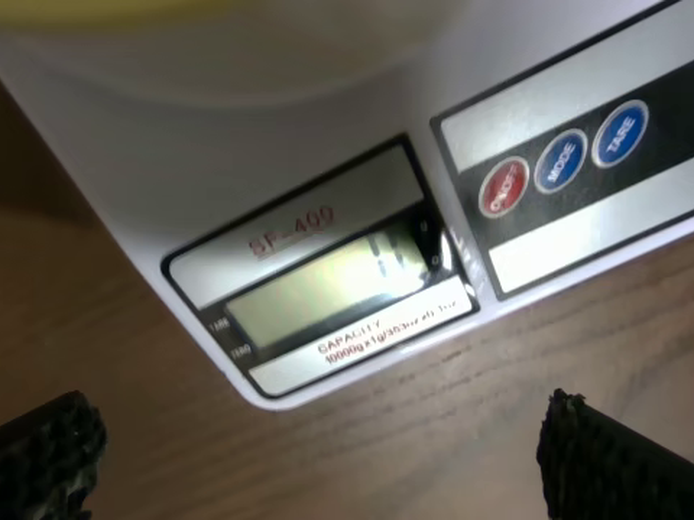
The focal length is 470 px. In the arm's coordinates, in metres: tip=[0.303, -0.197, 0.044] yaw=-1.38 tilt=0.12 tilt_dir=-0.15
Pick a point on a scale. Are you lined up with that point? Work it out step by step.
Scale: at (340, 223)
Where the gripper would land: (317, 336)
Error right in the picture ≈ 0.005 m
Error up in the picture ≈ 0.034 m
Picture right, in the arm's axes = (cos(yaw), sin(yaw)) = (cos(-1.38), sin(-1.38)) = (0.190, -0.982)
Picture up, in the arm's axes = (-sin(yaw), cos(yaw)) = (0.982, 0.190)
Move = error right × picture right + error up × picture up = 0.005 × (0.190, -0.982) + 0.034 × (0.982, 0.190) = (0.034, 0.002) m
Target = tip + move = (0.303, -0.197) + (0.034, 0.002) = (0.337, -0.195) m
Length of the move = √(0.034² + 0.002²) = 0.034 m
Lined up (within 0.02 m)? 0.034 ≥ 0.02, so no
